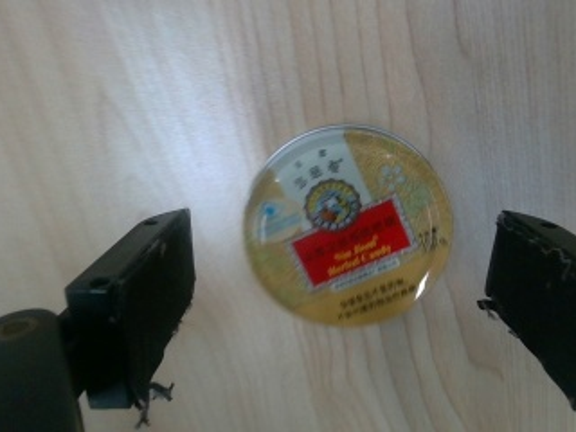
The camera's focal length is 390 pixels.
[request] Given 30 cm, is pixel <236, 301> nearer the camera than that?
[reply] yes
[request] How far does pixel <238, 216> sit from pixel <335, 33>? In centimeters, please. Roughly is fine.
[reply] 8
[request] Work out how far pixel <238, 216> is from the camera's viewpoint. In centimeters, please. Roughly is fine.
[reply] 16
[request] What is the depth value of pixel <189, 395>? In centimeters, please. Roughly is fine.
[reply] 19
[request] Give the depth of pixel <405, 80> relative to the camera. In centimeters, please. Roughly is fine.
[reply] 13
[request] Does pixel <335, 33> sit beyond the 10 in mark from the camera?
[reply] no
